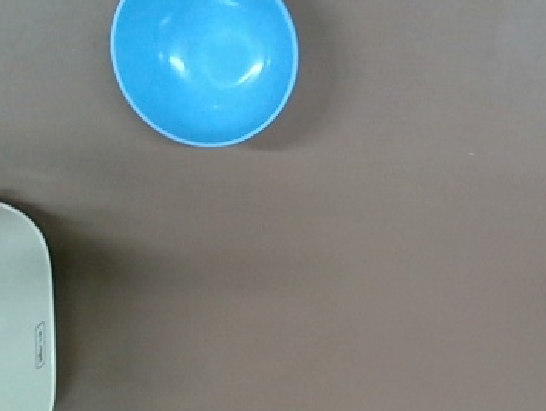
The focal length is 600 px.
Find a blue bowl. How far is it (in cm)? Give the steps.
Pixel: (204, 42)
Edges: (111, 50), (296, 50)
Apparent size = 296 - 111 = 185 px
Actual size ≈ 13.4 cm
Depth = focal length * actual size / apparent size = 600 * 13.4 / 185 = 43.5 cm
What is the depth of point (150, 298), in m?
0.540
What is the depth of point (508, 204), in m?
0.517
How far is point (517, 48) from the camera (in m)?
0.483
